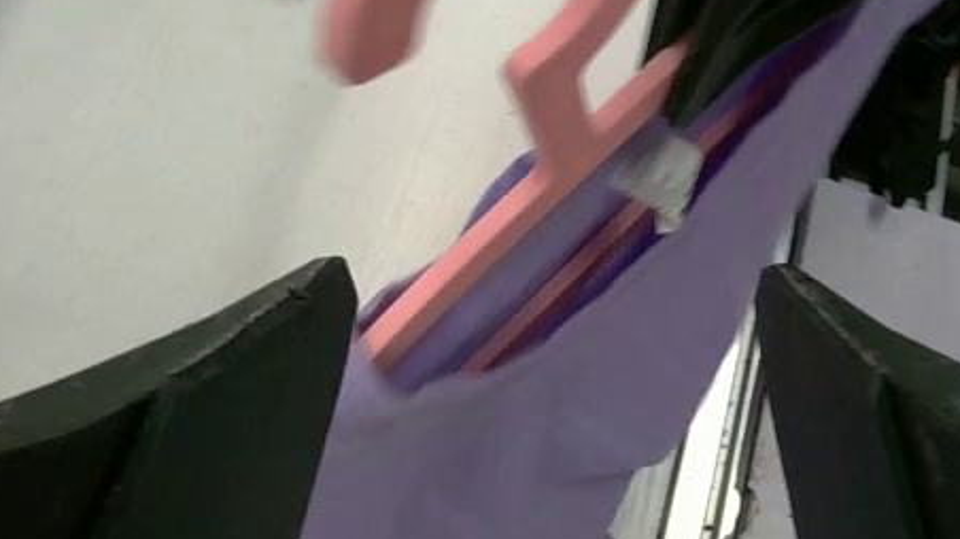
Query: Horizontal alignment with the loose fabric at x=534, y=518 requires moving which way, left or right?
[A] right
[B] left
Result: [B]
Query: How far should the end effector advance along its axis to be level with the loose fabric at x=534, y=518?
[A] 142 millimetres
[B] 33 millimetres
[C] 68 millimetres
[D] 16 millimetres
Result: [B]
